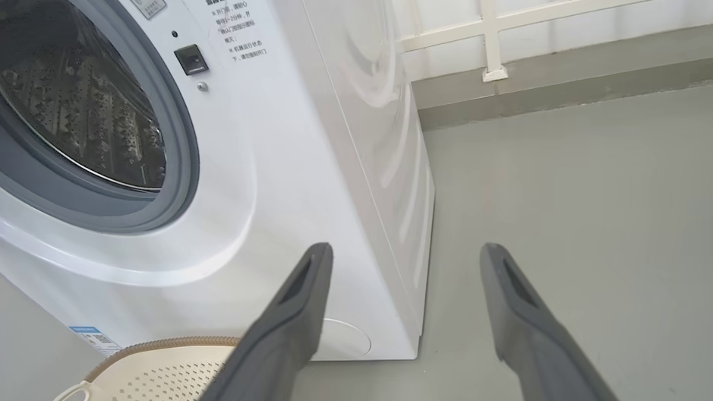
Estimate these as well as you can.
Q1. Check whether the surface at <490, 383> lies at a greater depth than the white railing at <486, 4>. True or false?
A1. False

Q2. Check whether the surface at <171, 71> lies at a greater depth than the surface at <457, 157>. True or false?
A2. False

Q3. Check whether the surface at <197, 375> lies at a greater depth than the surface at <600, 110>. True or false?
A3. False

Q4. At what distance from the camera does the surface at <332, 371> appear? (in centimetres) Answer in a sentence.
A4. Seen from the camera, the surface at <332, 371> lies at a depth of 55.6 cm.

Q5. Please give distance of the surface at <332, 371> from the white railing at <486, 4>. (in centimetres) Answer in a sentence.
A5. The vector from the surface at <332, 371> to the white railing at <486, 4> has a length of 88.0 cm.

Q6. Does the surface at <47, 273> fall at a range of less than 100 cm from the camera? True or false?
A6. True

